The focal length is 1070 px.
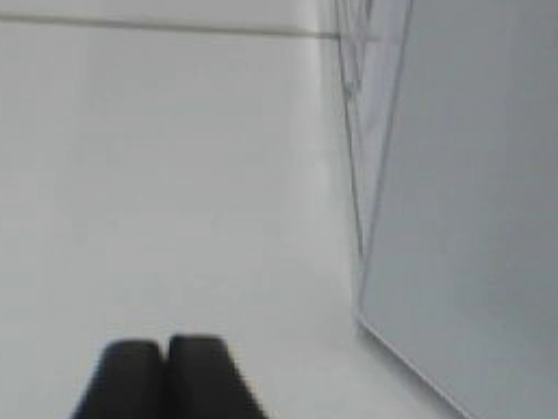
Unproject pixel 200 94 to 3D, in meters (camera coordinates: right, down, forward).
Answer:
(-0.043, -0.064, 0.594)

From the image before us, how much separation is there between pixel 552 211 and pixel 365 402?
0.423ft

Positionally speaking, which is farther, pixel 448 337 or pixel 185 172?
pixel 185 172

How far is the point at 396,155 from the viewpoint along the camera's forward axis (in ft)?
1.299

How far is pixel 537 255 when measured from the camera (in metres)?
0.361

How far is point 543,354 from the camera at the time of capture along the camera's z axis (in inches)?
14.84

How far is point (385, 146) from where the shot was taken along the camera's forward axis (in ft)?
1.302

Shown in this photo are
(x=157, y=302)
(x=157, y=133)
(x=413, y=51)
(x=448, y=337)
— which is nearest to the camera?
(x=413, y=51)

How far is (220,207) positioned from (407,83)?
0.558 ft

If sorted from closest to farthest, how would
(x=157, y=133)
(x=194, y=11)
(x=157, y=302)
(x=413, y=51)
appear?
(x=413, y=51) < (x=157, y=302) < (x=157, y=133) < (x=194, y=11)

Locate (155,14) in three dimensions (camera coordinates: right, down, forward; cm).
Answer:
(-7.7, -12.1, 65.6)

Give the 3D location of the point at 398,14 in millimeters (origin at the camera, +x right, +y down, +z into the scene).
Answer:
(40, -66, 365)

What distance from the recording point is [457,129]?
0.366 metres

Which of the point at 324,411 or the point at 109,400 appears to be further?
the point at 324,411

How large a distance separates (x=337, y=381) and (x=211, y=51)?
0.828ft

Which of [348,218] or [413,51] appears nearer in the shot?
[413,51]

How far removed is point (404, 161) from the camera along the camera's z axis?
1.289 ft

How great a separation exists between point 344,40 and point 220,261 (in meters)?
0.177

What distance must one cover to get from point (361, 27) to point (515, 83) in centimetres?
17.6

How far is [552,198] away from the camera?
0.346 metres

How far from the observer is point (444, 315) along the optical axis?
1.351 feet

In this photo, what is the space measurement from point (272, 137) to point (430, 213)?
185 millimetres

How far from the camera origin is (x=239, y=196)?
0.529 m
